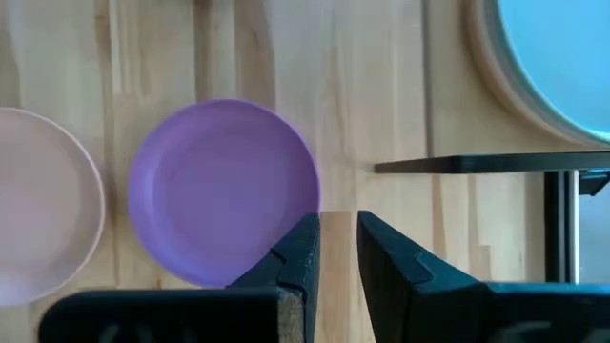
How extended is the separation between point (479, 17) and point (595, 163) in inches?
4.38

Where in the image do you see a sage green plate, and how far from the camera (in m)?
[562, 57], 0.192 m

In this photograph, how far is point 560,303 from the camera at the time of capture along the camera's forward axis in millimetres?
35

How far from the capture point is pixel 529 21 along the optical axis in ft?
0.62

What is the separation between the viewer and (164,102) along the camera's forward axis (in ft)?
1.10

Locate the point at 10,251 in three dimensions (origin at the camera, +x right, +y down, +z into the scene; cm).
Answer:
(-31.9, 8.4, 32.5)

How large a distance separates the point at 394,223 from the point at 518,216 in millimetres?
154

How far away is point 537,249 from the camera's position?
1.224 feet

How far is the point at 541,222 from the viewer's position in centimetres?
37.3

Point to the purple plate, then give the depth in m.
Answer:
(224, 191), 0.340 m

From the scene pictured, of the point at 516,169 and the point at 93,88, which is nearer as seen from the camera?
the point at 516,169

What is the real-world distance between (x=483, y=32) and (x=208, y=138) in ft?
0.88

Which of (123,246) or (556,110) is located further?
(123,246)

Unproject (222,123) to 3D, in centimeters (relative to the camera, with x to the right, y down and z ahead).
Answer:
(-9.4, -5.3, 33.2)

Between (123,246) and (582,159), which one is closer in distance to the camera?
(582,159)

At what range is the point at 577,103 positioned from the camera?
0.628 feet

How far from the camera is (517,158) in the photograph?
0.18 metres

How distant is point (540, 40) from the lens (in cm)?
19.0

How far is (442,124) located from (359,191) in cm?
16.0
